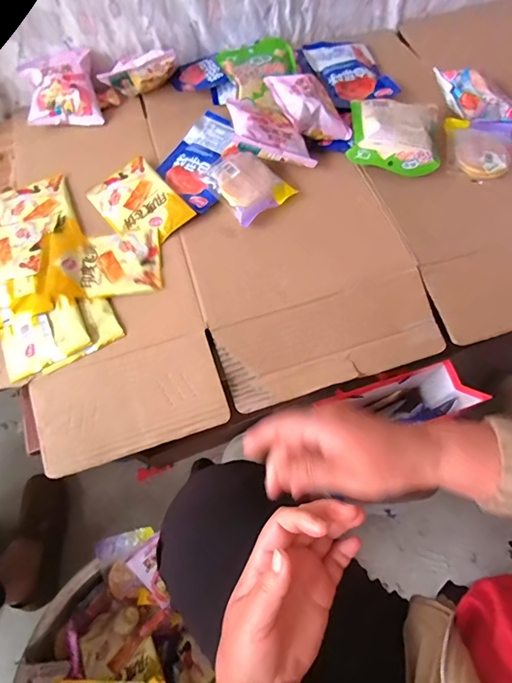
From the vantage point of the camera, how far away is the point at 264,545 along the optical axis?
1.043ft

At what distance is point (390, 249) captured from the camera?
1.724 feet

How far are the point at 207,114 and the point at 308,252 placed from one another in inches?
11.78

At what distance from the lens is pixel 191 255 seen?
0.54 meters

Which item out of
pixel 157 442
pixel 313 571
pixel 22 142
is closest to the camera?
pixel 313 571

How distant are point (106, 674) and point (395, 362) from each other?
0.63m

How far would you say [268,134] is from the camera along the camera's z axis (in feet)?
1.80

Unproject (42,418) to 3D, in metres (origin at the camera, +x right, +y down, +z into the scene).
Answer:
(-0.248, 0.089, 0.471)

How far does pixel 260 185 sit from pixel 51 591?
33.04 inches

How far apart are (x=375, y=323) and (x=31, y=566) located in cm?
76.3

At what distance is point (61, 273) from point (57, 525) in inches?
22.57

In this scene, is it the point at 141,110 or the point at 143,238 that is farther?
the point at 141,110

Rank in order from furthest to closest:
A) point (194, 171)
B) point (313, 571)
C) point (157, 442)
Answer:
point (194, 171) → point (157, 442) → point (313, 571)

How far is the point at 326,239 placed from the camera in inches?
21.23

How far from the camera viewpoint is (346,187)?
0.57m

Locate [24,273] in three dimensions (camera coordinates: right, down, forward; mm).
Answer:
(-299, -88, 518)

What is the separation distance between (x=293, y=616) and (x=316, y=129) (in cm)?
58.9

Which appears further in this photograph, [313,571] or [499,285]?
[499,285]

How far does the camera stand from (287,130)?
568mm

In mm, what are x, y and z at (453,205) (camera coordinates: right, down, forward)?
(285, -196, 574)

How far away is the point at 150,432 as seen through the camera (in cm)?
47.3

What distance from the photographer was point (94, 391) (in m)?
0.48

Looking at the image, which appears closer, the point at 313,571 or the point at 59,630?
the point at 313,571
